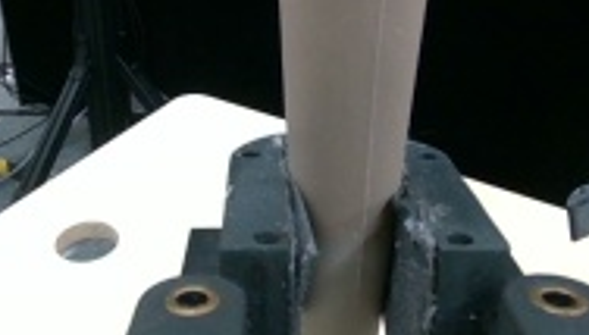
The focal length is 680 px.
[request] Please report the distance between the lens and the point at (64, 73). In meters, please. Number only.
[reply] 1.508
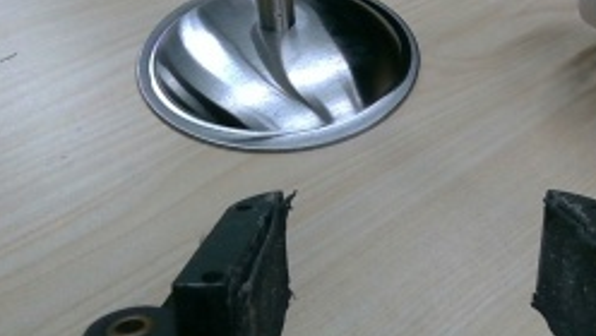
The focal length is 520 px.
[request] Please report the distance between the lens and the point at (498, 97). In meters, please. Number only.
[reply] 0.253
